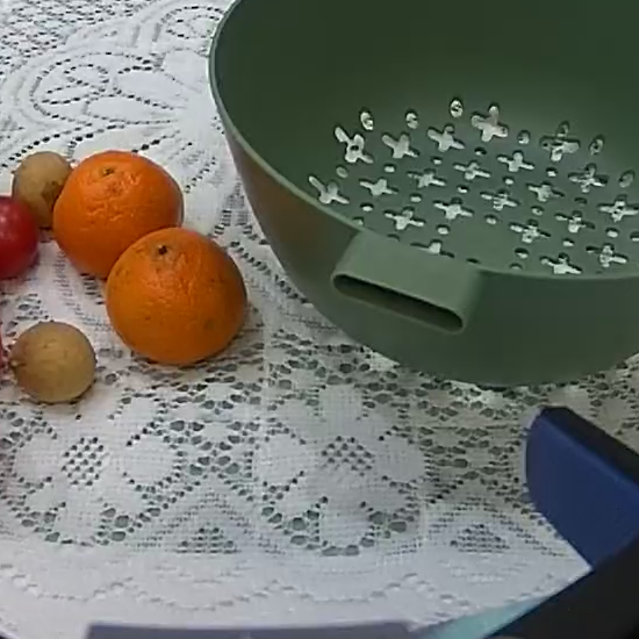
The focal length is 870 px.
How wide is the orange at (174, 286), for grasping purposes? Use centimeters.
4.4 centimeters
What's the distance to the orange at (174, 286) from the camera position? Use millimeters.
264 millimeters
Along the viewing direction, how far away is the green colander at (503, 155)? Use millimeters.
355 millimeters
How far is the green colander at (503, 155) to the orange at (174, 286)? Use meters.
0.165 meters
